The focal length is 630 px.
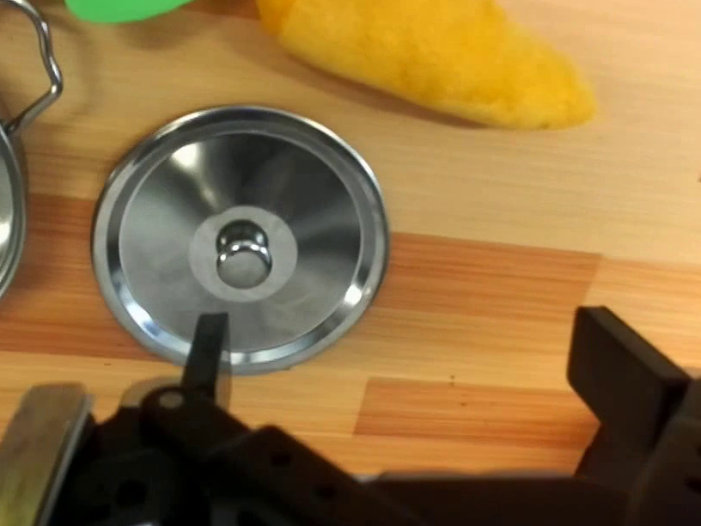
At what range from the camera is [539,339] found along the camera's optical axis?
251mm

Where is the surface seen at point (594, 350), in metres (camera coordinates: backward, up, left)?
(-0.151, -0.020, -0.056)

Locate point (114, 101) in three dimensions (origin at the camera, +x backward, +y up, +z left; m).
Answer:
(-0.183, 0.048, 0.070)

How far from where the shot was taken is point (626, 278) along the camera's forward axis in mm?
244

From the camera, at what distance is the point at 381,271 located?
221mm

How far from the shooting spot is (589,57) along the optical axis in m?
0.202

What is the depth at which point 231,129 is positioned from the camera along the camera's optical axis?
7.51 inches

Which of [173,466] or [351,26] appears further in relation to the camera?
[351,26]

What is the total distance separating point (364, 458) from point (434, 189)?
0.393ft

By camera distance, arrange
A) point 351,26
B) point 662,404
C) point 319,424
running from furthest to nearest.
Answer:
point 319,424, point 351,26, point 662,404

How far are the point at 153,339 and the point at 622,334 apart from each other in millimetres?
147

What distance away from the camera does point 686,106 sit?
0.216 m

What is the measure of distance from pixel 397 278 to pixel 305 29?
0.099 meters

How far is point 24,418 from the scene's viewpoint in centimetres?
9.9

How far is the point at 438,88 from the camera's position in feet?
0.561

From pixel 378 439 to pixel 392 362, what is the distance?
0.039 m
